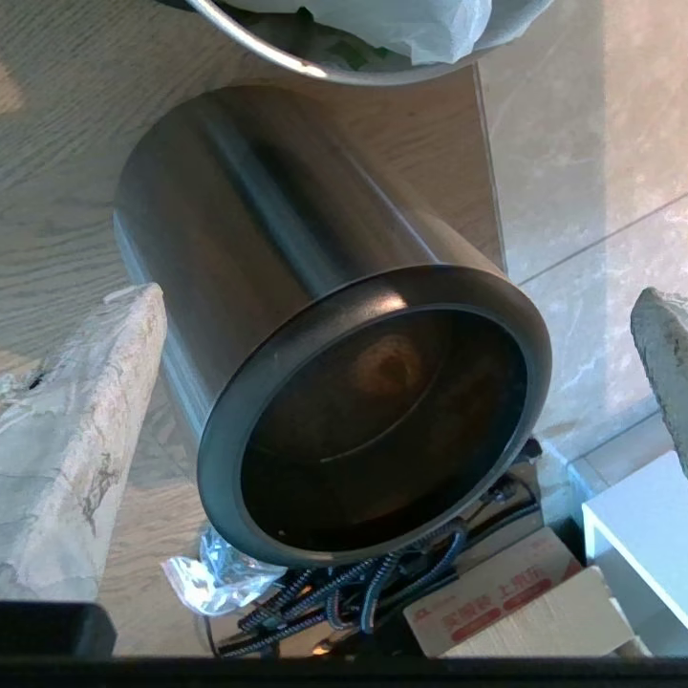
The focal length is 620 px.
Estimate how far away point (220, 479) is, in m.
0.299
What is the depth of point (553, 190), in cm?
69.6
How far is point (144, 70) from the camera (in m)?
0.464
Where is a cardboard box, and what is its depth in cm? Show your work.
Pixel: (535, 565)
Edge pixels: (415, 636), (565, 547)
Size in the image = √((565 − 415)² + (636 − 547)²) = 174 px
True size ≈ 28.7 cm
Depth = focal length × true size ÷ size in the image = 620 × 28.7 ÷ 174 = 102.3 cm
